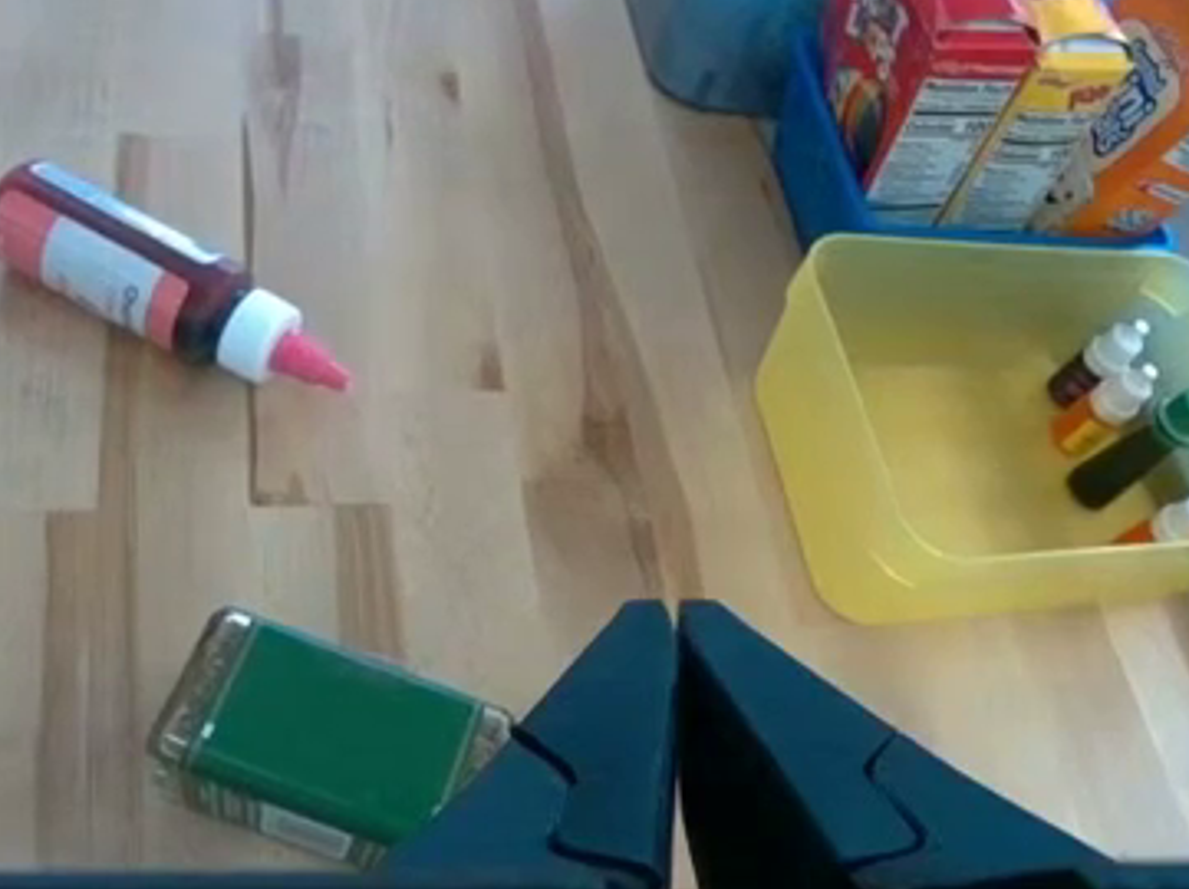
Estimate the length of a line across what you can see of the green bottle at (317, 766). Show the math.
Actual size ≈ 4.7 cm
Edges: (289, 840), (361, 656)
Size in pixels = √((361 − 289)² + (840 − 656)²) = 198 px
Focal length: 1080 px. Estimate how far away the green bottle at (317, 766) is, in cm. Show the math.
Distance = focal length × actual size ÷ size in pixels = 1080 × 4.7 ÷ 198 = 25.6 cm
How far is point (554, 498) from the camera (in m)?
0.363
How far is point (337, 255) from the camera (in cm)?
38.9
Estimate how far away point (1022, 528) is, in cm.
41.6
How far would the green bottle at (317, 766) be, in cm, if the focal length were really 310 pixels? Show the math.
Distance = focal length × actual size ÷ size in pixels = 310 × 4.7 ÷ 198 = 7.4 cm
